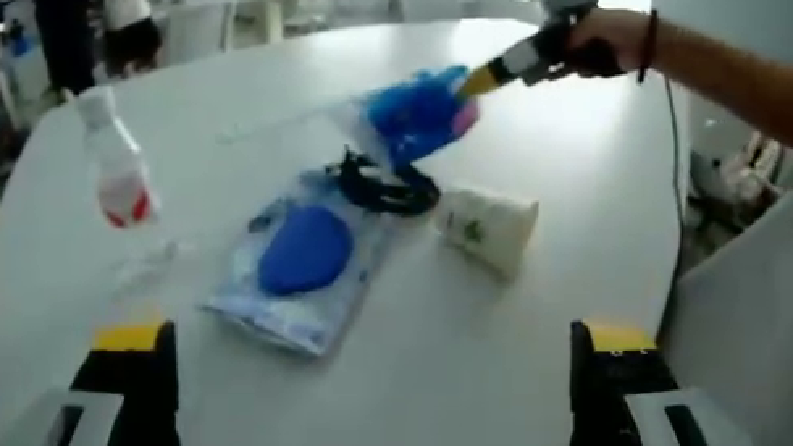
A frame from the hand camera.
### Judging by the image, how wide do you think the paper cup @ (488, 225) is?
It's about 57 millimeters across.

